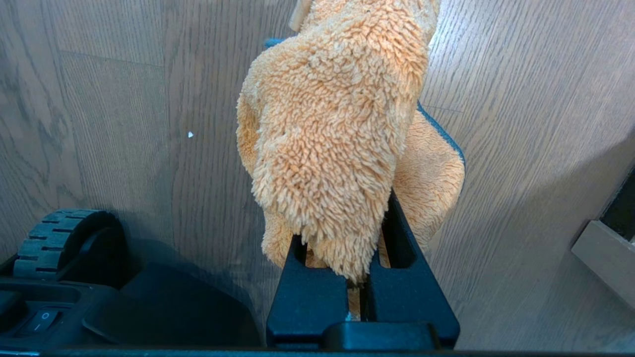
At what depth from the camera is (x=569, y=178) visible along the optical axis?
43.0 cm

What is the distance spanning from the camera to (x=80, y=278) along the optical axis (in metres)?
0.391

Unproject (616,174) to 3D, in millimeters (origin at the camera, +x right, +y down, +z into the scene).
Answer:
(413, -4, 425)

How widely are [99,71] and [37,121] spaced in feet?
0.401

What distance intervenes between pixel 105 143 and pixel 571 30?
0.599 m

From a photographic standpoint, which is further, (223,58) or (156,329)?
(223,58)

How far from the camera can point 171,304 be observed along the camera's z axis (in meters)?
0.414

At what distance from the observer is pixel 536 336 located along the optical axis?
56.3 cm

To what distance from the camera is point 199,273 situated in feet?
1.752

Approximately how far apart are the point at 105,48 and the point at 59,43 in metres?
0.056

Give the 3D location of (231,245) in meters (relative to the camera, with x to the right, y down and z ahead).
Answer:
(-0.132, 0.109, 0.508)

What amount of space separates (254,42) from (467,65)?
0.257 m

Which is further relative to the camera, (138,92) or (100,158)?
(100,158)

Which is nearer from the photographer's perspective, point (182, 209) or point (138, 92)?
point (138, 92)

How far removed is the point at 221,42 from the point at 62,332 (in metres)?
0.335

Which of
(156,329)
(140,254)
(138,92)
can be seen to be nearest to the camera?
(156,329)

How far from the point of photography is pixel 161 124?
428 millimetres

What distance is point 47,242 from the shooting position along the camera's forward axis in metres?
0.380

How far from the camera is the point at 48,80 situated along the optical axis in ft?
1.336

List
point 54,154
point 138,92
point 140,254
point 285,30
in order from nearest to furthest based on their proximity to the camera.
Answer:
1. point 285,30
2. point 138,92
3. point 54,154
4. point 140,254

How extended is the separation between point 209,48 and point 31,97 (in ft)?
0.824

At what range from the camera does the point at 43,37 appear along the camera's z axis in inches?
15.20

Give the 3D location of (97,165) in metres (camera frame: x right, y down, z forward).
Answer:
(-0.311, -0.017, 0.456)
